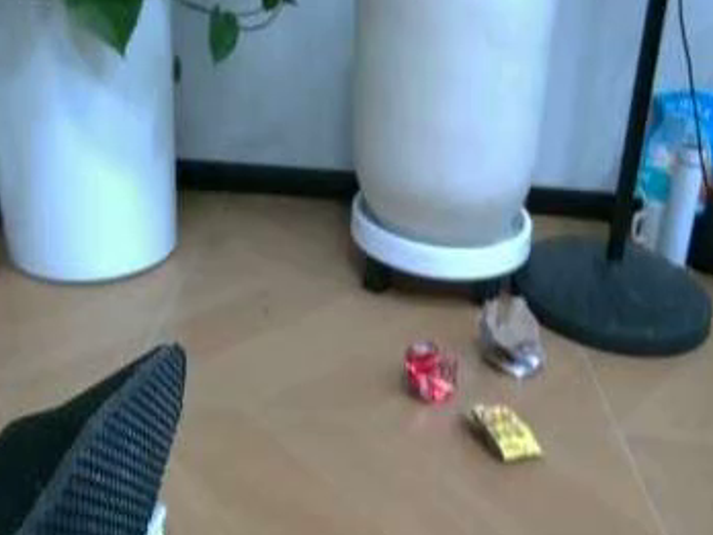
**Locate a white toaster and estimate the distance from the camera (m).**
no white toaster visible

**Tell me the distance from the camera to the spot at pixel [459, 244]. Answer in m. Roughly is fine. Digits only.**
1.3

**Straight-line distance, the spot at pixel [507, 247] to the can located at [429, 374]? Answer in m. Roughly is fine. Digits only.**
0.4

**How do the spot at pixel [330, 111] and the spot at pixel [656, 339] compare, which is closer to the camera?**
spot at pixel [656, 339]

